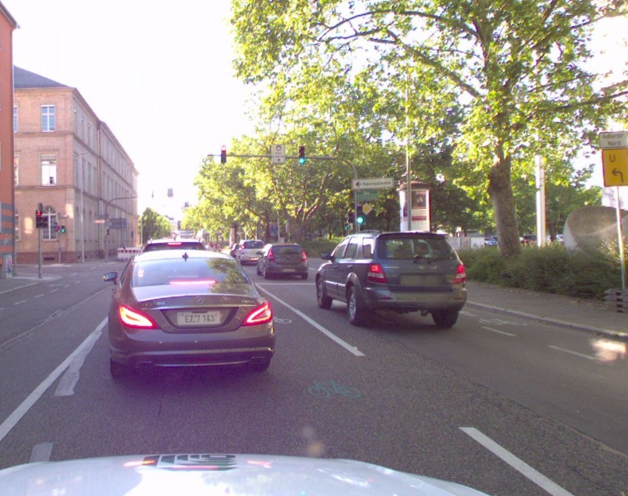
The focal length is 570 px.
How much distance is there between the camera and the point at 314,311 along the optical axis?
1260 centimetres

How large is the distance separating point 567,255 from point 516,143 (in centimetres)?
568

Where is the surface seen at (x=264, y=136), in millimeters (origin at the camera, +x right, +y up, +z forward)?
(-5551, 11088, 57395)

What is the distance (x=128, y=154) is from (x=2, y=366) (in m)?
72.1

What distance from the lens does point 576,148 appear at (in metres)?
20.0

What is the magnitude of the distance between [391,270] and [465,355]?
2.18m

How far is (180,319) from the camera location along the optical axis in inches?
222

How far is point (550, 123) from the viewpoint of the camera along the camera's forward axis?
20.2 metres

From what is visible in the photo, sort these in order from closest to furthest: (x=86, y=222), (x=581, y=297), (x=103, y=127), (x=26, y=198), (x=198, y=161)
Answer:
(x=581, y=297)
(x=26, y=198)
(x=86, y=222)
(x=103, y=127)
(x=198, y=161)

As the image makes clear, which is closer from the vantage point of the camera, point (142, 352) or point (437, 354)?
point (142, 352)

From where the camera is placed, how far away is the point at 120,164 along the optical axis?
2710 inches

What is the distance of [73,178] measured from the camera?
4140 cm

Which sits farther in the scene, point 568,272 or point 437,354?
point 568,272

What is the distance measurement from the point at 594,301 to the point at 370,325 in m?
6.18

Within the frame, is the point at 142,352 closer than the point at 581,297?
Yes

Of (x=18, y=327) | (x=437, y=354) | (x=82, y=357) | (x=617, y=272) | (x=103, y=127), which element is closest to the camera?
(x=82, y=357)

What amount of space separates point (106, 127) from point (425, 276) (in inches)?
2046

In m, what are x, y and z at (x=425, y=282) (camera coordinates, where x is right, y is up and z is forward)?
(1.66, -0.56, 10.13)

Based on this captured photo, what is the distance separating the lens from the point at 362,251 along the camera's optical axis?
10.7 meters

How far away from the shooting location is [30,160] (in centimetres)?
4052

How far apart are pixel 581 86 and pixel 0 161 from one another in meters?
22.1

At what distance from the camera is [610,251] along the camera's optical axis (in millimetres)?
13664

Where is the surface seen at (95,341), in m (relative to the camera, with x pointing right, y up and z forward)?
(-3.47, -1.46, 8.44)
